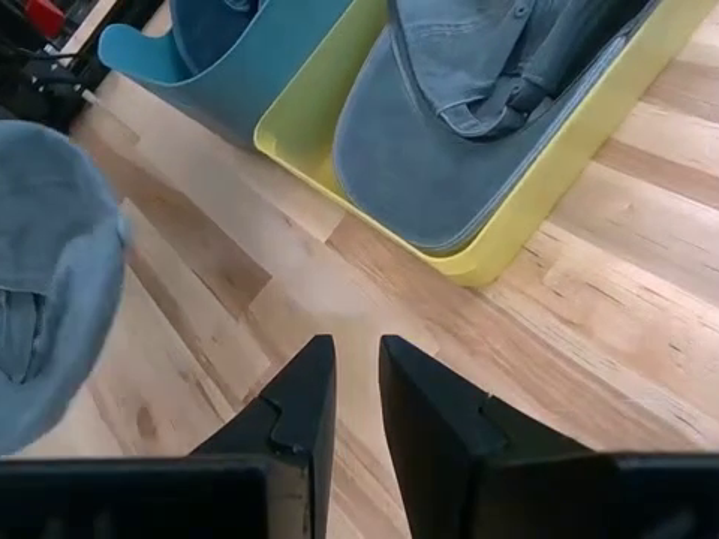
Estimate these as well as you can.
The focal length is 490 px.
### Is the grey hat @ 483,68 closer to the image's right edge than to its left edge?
Yes.

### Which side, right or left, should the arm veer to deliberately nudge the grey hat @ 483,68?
Right.

